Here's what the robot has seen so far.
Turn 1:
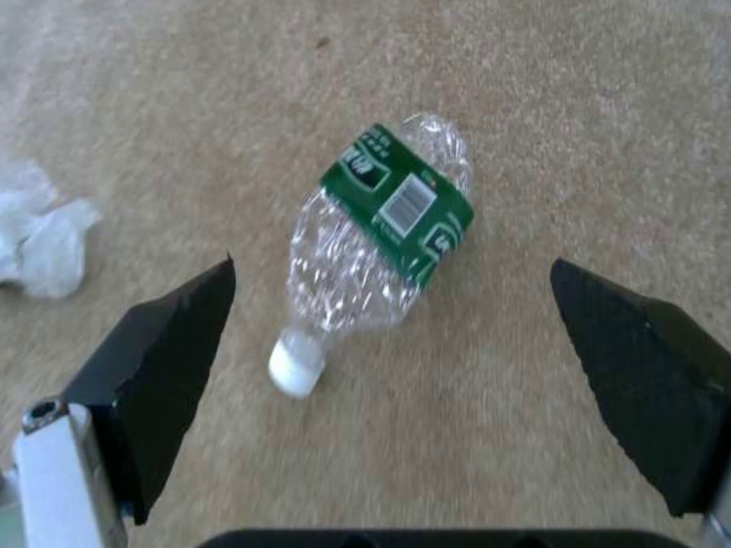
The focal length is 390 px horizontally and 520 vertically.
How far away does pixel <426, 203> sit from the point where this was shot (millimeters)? about 230 millimeters
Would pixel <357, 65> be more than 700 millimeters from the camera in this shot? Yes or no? no
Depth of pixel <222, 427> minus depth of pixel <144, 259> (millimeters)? about -58 millimeters
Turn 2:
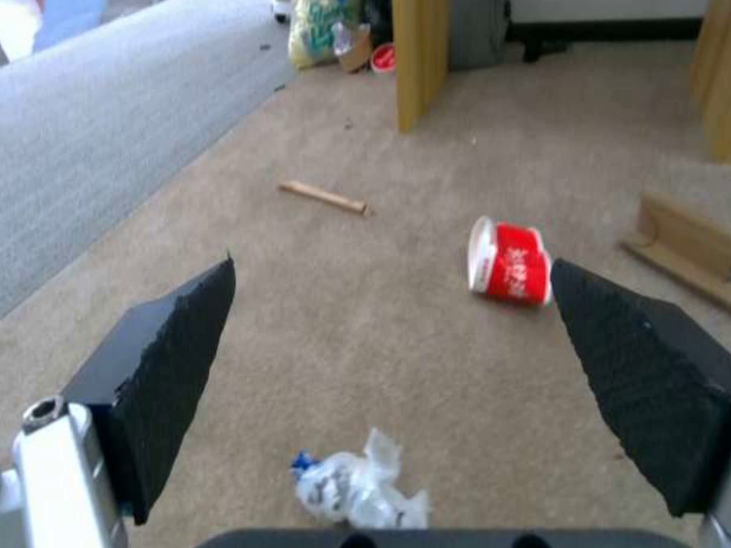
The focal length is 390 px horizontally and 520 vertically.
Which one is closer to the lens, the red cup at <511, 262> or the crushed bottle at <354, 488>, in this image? the crushed bottle
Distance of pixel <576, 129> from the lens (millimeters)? about 946 millimeters
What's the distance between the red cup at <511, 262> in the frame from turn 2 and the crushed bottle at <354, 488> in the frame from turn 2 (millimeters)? about 340 millimeters
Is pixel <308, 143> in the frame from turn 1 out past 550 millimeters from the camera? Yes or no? no
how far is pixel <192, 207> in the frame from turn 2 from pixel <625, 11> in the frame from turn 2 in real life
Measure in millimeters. about 1383 millimeters
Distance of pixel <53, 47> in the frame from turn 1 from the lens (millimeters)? about 443 millimeters
